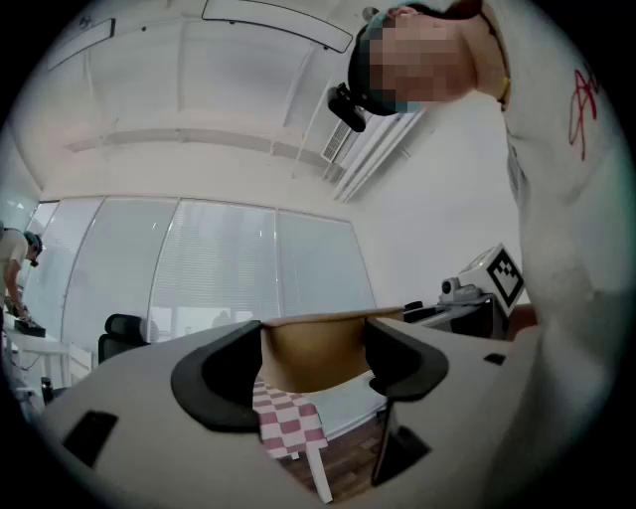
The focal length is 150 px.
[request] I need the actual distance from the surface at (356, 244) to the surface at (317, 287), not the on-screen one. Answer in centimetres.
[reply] 89.9
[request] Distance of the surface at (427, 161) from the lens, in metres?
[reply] 1.379
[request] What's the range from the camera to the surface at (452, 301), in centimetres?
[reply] 14.1
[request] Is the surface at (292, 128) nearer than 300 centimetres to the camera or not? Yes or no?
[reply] Yes
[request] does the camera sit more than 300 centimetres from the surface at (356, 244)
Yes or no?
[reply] No
